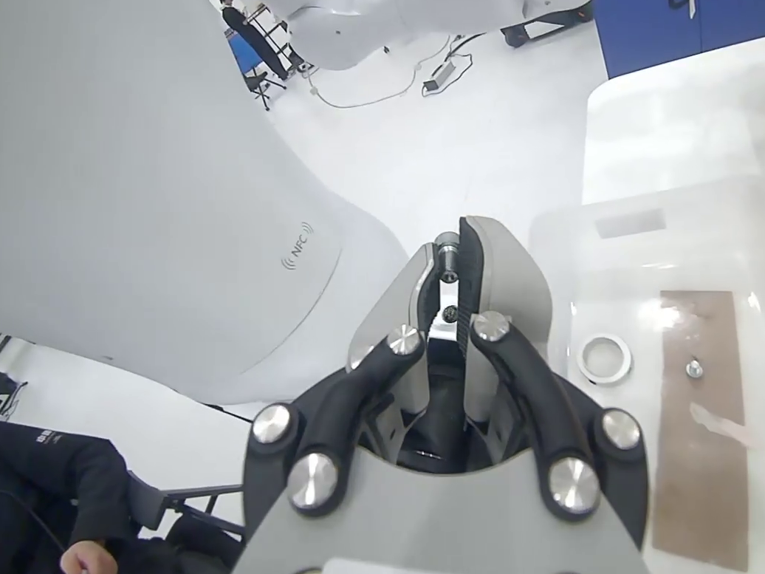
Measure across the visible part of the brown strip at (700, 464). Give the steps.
Real size ≈ 21.6 cm
Edges: (700, 292), (700, 561)
Size in the image = 561 - 292 = 269 px
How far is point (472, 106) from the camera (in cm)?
226.2
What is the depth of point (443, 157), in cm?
208.0
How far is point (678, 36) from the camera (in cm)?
111.8
